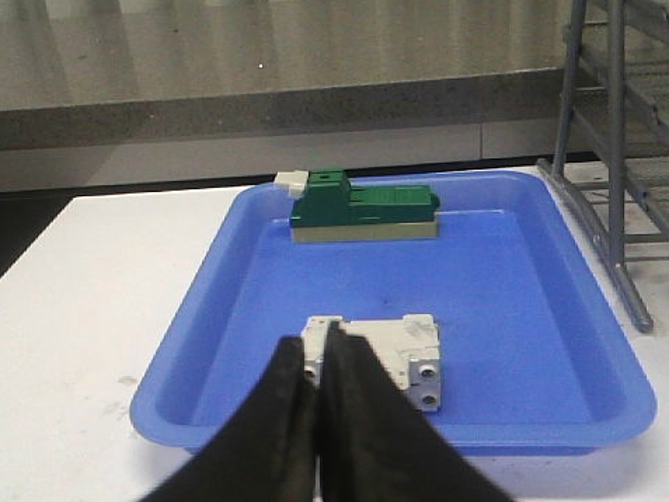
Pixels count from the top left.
1. Depth to the blue tray located at (x=535, y=331), please.
Options: 1488 mm | 428 mm | 798 mm
428 mm
2. Depth to the spot at pixel (x=227, y=405), please.
Options: 780 mm | 392 mm
392 mm
3. Depth to the spot at pixel (x=561, y=452), please.
Options: 231 mm | 457 mm | 325 mm
325 mm
4. Depth to the spot at pixel (x=219, y=345), please.
Options: 443 mm | 1184 mm | 1935 mm | 724 mm
443 mm
